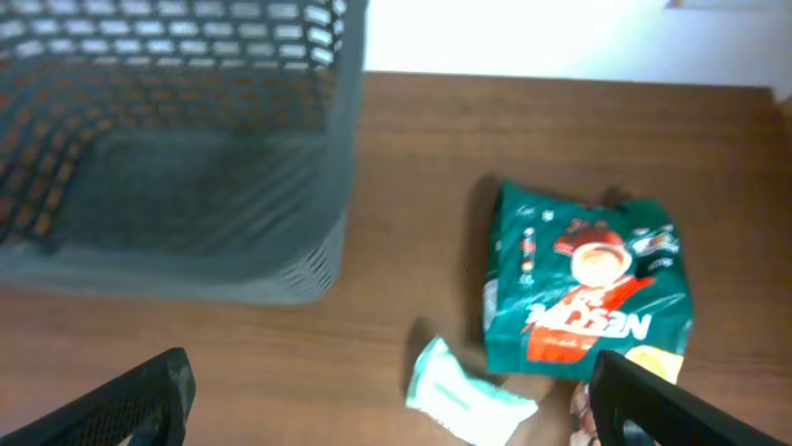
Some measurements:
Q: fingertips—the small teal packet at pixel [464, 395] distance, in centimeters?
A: roughly 34.4 centimeters
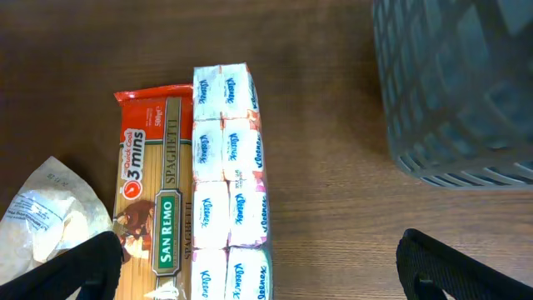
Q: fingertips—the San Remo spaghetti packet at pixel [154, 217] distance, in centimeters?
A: roughly 19.9 centimeters
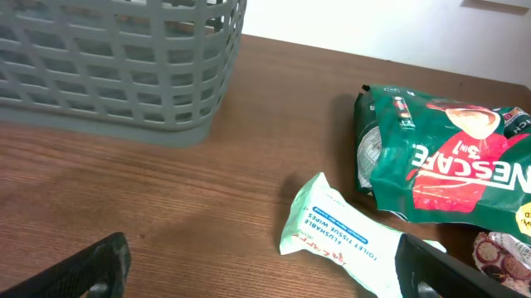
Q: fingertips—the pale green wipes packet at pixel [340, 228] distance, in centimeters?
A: roughly 13.9 centimeters
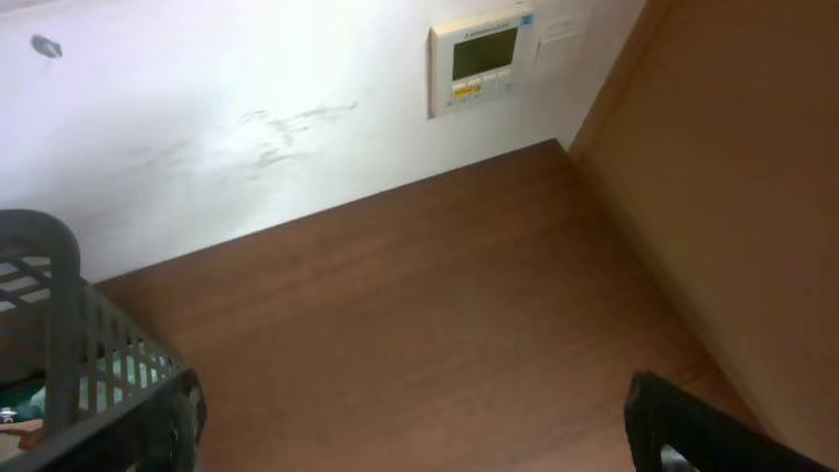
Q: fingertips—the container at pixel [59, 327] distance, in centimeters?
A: roughly 30.1 centimeters
